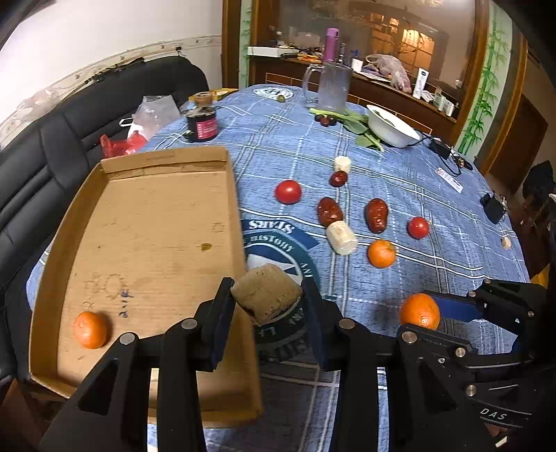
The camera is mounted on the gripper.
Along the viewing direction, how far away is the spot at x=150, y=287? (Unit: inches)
I'd estimate 6.7in.
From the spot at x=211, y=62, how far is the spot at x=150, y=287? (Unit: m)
Close to 1.718m.
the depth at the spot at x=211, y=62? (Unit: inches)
48.5in, roughly.
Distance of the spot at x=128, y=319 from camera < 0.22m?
Yes.
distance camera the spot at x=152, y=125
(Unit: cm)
64.3cm or so.
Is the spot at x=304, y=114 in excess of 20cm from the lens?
Yes.
